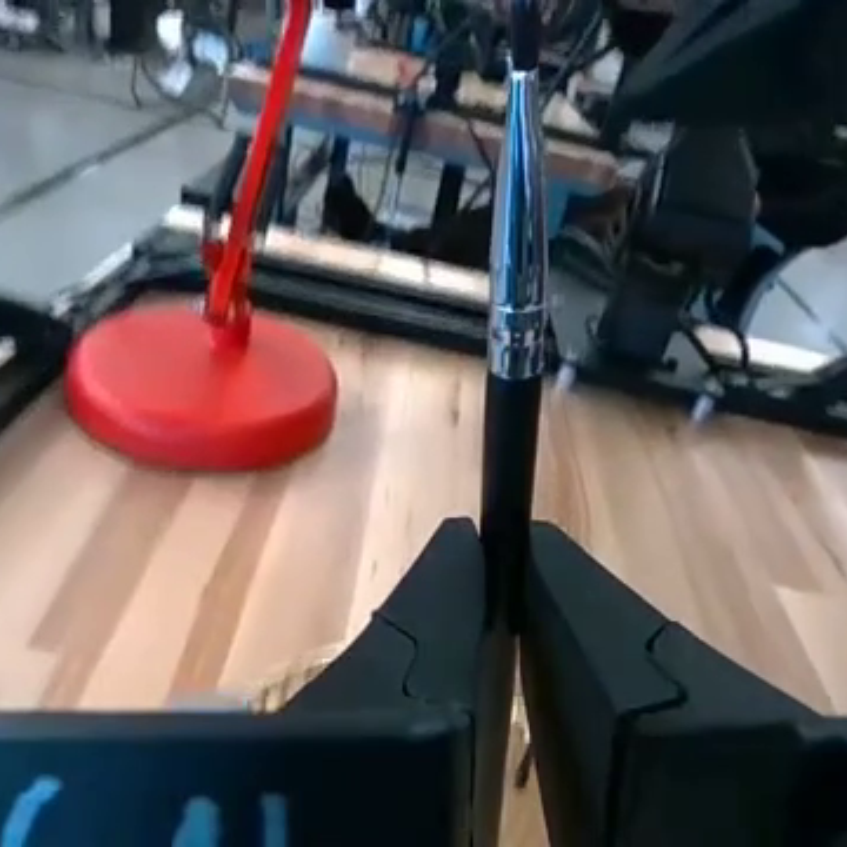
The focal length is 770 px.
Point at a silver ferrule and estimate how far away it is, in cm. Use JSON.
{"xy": [516, 316], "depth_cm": 9.0}
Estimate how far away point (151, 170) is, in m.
3.664
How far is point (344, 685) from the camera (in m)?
0.062
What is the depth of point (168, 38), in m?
4.561
